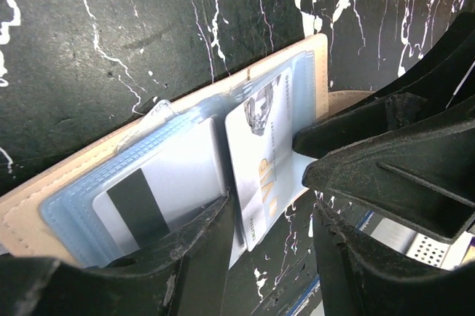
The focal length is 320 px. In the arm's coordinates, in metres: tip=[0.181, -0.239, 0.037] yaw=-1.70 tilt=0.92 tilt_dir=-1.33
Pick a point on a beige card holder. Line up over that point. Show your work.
Beige card holder: pixel (12, 220)
Where the gripper would land: (250, 193)
Error right in the picture ≈ -0.085 m
Error up in the picture ≈ 0.038 m (measured in the arm's xy plane; from this camera angle, the point appears below the landing spot)
Picture right, in the arm's axes = (cos(yaw), sin(yaw)) = (cos(-1.70), sin(-1.70)) = (-0.129, -0.992)
Picture up, in the arm's axes = (-sin(yaw), cos(yaw)) = (0.992, -0.129)
Move = error right × picture right + error up × picture up = -0.085 × (-0.129, -0.992) + 0.038 × (0.992, -0.129) = (0.049, 0.079) m
Target = tip + move = (0.181, -0.239) + (0.049, 0.079) = (0.230, -0.160) m
Length of the move = √(0.049² + 0.079²) = 0.093 m
Lined up already (within 0.02 m)? 0.093 ≥ 0.02, so no
